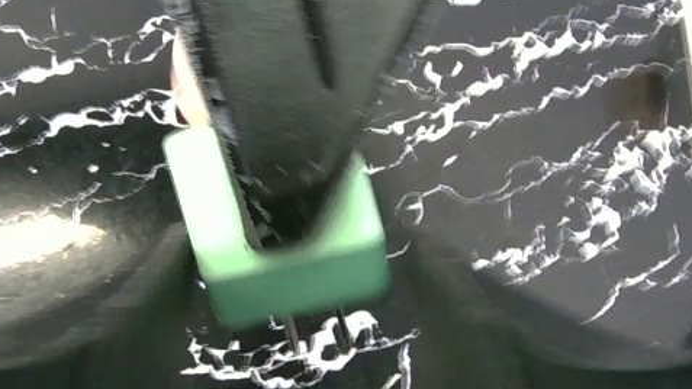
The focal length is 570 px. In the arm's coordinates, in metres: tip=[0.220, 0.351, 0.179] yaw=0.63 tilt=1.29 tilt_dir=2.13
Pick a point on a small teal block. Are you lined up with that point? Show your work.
Small teal block: at (332, 270)
Going straight down, the gripper lands at: (300, 238)
Error right in the picture ~ 0.001 m
Error up in the picture ~ -0.014 m
Picture right, in the arm's axes = (cos(yaw), sin(yaw)) = (cos(0.63), sin(0.63)) = (0.808, 0.589)
Picture up, in the arm's axes = (-sin(yaw), cos(yaw)) = (-0.589, 0.808)
Move = error right * picture right + error up * picture up = 0.001 * (0.808, 0.589) + (-0.014) * (-0.589, 0.808) = (0.009, -0.011) m
Target = tip + move = (0.220, 0.351) + (0.009, -0.011) = (0.229, 0.340) m
Distance to move = sqrt(0.009**2 + (-0.011)**2) = 0.014 m
Lined up (within 0.02 m)? 0.014 < 0.02, so yes
